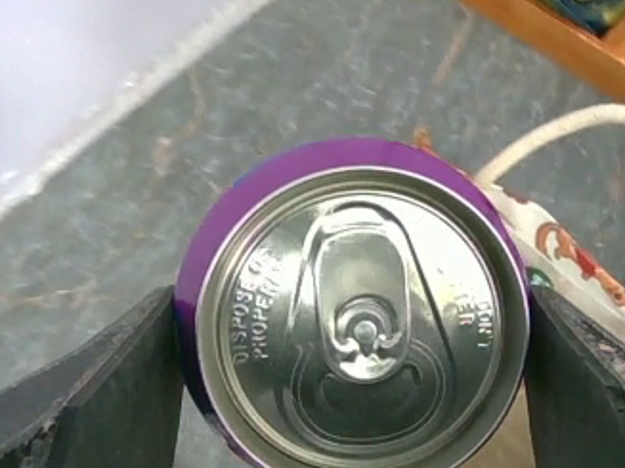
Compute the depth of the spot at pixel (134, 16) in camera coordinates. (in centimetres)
57.4 centimetres
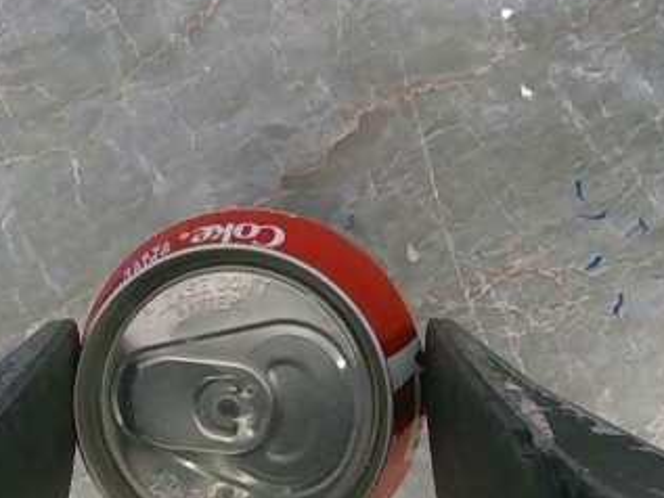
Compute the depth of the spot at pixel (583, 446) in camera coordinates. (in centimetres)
9.2 centimetres
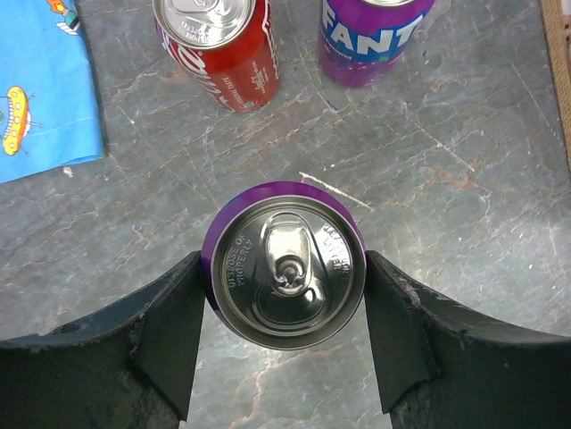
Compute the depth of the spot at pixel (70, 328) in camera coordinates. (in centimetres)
7.5 centimetres
